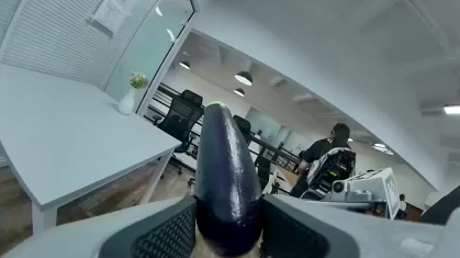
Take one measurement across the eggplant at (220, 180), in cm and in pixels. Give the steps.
Actual span ≈ 4.1 cm
Endpoints: (195, 180), (258, 180)
Apparent span = 258 - 195 = 63 px
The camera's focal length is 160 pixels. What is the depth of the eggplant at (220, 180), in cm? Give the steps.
Depth = focal length · actual span / apparent span = 160 · 4.1 / 63 = 10.4 cm
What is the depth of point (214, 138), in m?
0.12
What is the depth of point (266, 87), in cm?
496.7
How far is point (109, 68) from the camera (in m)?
1.47
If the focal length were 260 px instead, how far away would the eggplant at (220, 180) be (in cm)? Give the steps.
Depth = focal length · actual span / apparent span = 260 · 4.1 / 63 = 16.9 cm
